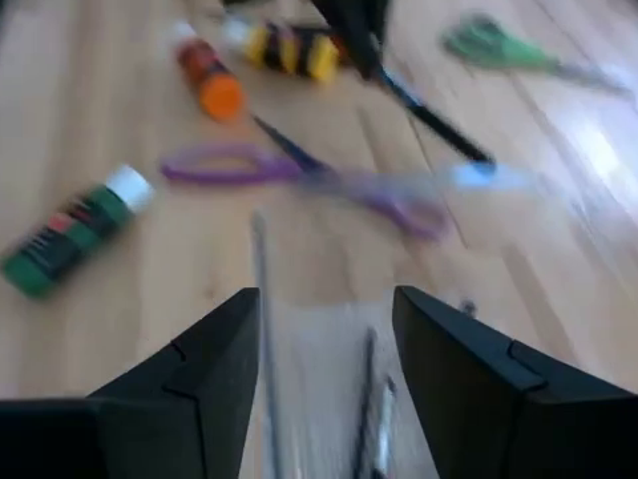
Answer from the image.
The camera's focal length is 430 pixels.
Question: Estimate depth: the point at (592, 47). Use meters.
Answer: approx. 0.481 meters

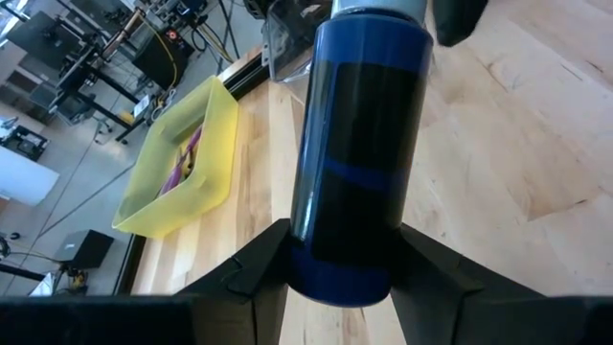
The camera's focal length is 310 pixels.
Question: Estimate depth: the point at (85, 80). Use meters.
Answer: approx. 3.702 meters

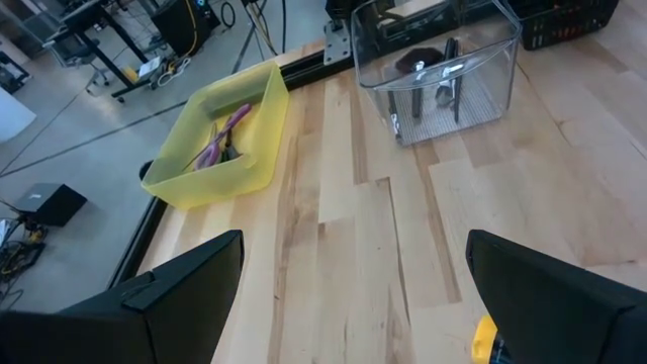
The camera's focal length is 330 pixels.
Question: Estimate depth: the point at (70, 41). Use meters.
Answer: approx. 3.830 meters

